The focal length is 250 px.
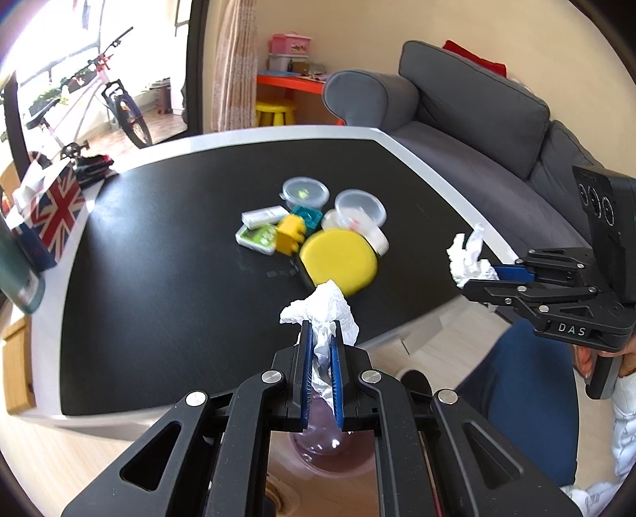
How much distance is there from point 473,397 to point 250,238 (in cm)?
39.6

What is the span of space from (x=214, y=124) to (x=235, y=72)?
1.193 feet

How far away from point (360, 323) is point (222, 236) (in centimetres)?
18.7

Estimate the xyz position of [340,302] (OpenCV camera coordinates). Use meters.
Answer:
(0.010, 0.017, 0.127)

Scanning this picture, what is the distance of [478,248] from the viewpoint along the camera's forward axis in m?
0.162

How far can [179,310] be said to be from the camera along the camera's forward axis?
206mm

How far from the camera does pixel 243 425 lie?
5.5cm

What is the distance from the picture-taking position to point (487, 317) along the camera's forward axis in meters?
0.828

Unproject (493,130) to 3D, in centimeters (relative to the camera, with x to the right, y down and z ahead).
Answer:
(78.5, -63.5, 77.0)

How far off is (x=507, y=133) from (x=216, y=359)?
4.226 feet

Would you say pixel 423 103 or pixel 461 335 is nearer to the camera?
pixel 461 335

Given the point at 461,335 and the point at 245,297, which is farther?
the point at 461,335

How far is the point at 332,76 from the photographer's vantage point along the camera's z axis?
0.591m

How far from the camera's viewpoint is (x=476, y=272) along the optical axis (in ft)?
0.524

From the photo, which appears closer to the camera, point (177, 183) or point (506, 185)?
point (177, 183)

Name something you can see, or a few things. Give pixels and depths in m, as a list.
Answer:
- bin (334, 445): 0.485 m
- grey sofa (477, 119): 0.783 m
- yellow round pouch (338, 262): 0.229 m
- crumpled white tissue (324, 302): 0.125 m
- black table (158, 278): 0.221 m
- small white box (262, 214): 0.283 m

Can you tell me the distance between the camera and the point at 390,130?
70.0 centimetres

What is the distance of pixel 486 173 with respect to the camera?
2.194 ft
